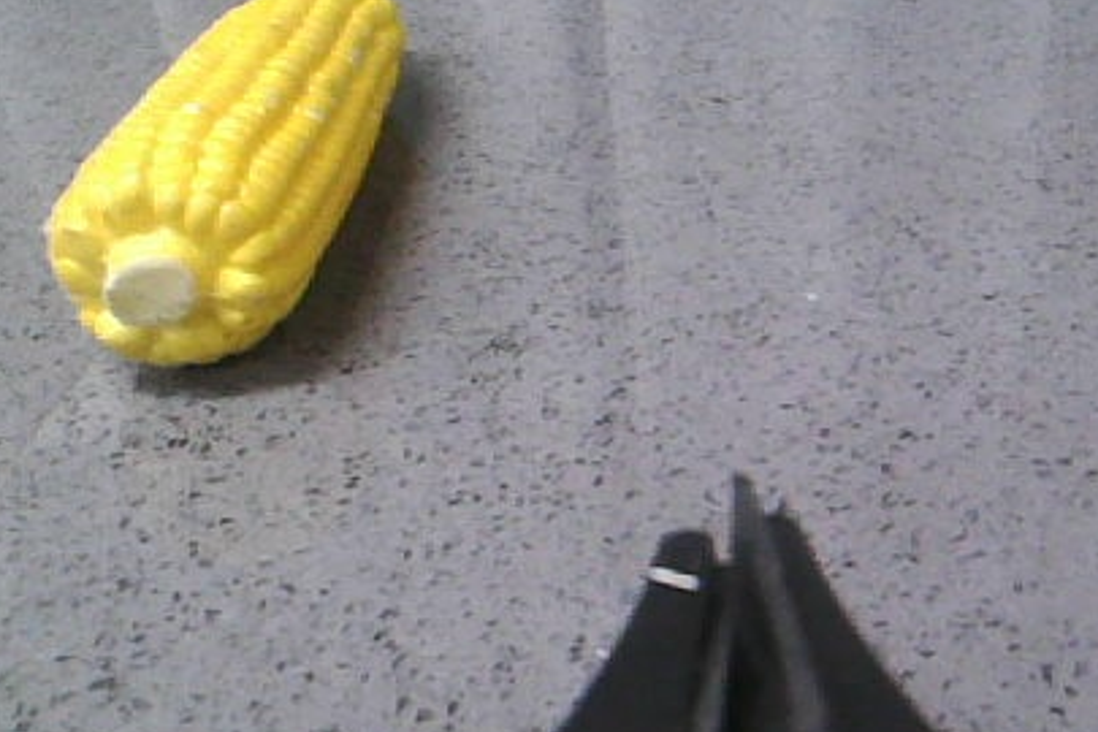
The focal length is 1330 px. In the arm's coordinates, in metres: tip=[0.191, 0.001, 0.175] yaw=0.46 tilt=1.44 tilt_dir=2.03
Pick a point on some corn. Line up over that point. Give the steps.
Corn: pixel (237, 161)
Where the gripper would land: below the image
Error right in the image ≈ -0.097 m
Error up in the image ≈ 0.151 m
Image right, in the arm's axes = (cos(yaw), sin(yaw)) = (cos(0.46), sin(0.46)) = (0.896, 0.444)
Image up, in the arm's axes = (-sin(yaw), cos(yaw)) = (-0.444, 0.896)
Move = error right · image right + error up · image up = -0.097 · (0.896, 0.444) + 0.151 · (-0.444, 0.896) = (-0.154, 0.092) m
New position = tip + move = (0.191, 0.001) + (-0.154, 0.092) = (0.037, 0.093) m
Length of the move = √((-0.154)² + 0.092²) = 0.179 m
Lined up to begin with (within 0.02 m)? 0.179 ≥ 0.02, so no
